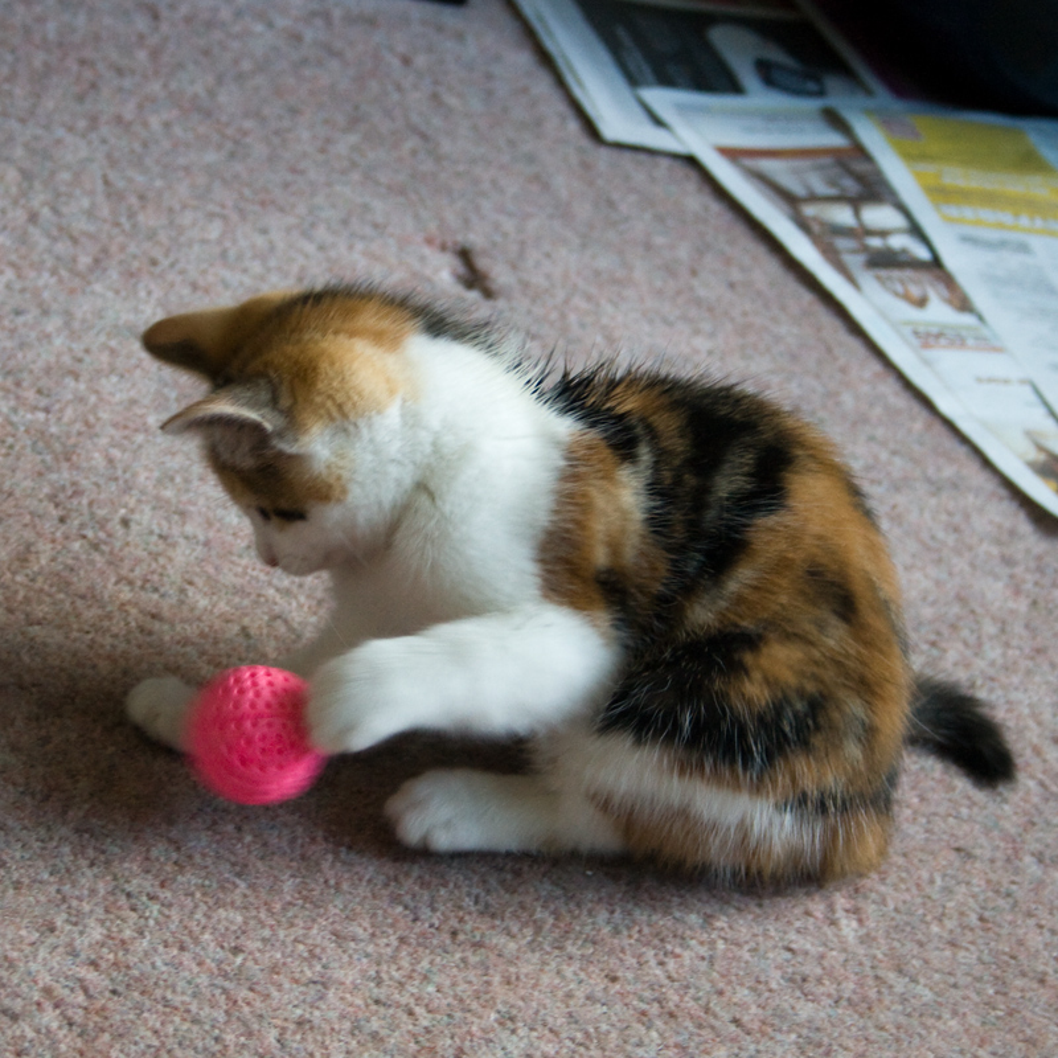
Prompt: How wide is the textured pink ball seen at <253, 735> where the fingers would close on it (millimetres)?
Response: 40

